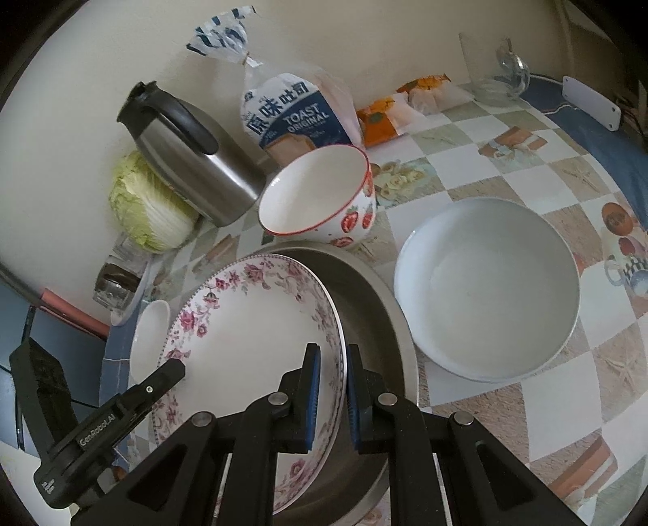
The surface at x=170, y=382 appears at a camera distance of 157 millimetres.
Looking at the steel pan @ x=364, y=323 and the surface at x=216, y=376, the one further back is the surface at x=216, y=376.
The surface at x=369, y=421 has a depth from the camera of 70 millimetres.
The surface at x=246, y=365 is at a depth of 180 millimetres.
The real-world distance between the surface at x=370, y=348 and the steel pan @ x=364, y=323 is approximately 16 millimetres.
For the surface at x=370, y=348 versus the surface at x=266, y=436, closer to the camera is the surface at x=266, y=436.
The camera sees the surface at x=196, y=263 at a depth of 376 millimetres.
